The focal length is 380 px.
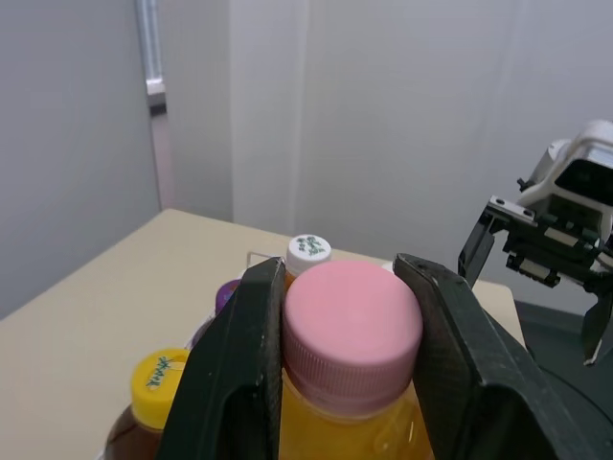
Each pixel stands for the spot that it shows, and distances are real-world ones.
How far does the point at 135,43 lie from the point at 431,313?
3.025ft

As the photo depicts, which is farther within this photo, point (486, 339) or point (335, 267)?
point (335, 267)

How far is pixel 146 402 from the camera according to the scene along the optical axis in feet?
0.483

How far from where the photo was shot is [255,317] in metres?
0.069

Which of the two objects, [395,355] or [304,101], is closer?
[395,355]

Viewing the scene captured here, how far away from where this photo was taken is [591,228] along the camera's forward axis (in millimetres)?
213

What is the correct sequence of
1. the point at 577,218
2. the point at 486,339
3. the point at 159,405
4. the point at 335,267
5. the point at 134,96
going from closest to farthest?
the point at 486,339 < the point at 335,267 < the point at 159,405 < the point at 577,218 < the point at 134,96

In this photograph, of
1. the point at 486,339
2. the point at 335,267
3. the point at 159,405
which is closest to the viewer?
the point at 486,339

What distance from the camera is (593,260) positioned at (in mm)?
216

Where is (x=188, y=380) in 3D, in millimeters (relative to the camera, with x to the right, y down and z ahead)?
(-19, 24, 60)

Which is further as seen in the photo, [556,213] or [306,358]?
[556,213]

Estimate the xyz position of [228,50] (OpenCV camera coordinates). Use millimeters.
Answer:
(-165, -371, 767)

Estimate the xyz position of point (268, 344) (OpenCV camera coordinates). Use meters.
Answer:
(-0.007, 0.020, 0.066)

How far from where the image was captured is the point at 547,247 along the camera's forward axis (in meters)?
0.225

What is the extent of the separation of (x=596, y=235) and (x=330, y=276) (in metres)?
0.203

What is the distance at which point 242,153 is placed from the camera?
884mm

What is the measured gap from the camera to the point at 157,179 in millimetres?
923

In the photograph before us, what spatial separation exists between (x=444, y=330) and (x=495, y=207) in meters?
0.191

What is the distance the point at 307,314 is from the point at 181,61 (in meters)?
0.873

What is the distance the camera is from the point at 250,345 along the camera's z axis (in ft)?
0.206

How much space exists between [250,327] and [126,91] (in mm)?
894

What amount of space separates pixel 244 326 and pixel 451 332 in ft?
0.121

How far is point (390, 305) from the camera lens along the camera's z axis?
0.081 metres
